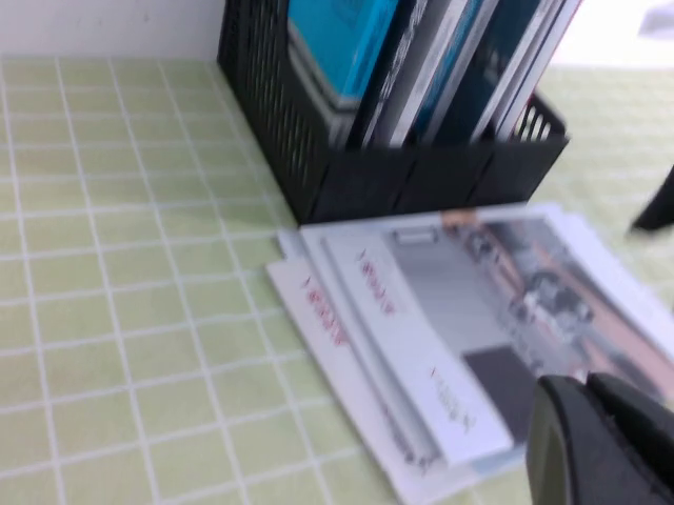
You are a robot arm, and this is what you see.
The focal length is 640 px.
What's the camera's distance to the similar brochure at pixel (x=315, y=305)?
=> 47.7 cm
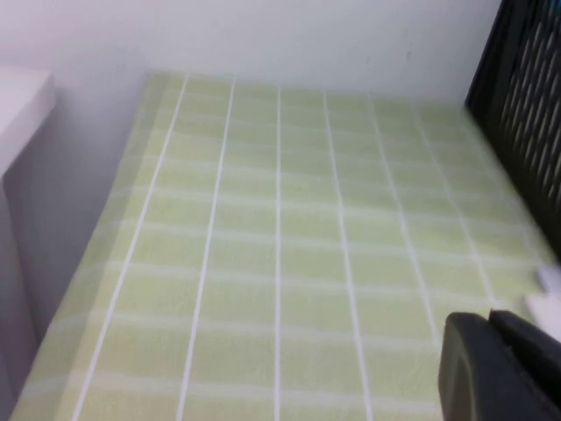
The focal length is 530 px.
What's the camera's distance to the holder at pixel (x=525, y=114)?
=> 45.3 cm
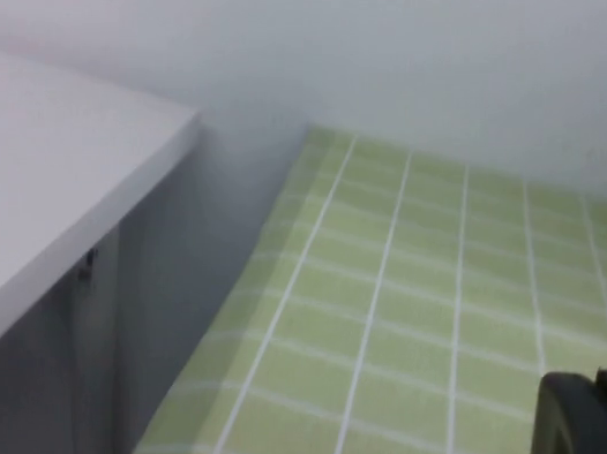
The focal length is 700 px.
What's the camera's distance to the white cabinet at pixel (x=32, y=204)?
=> 43.6 cm
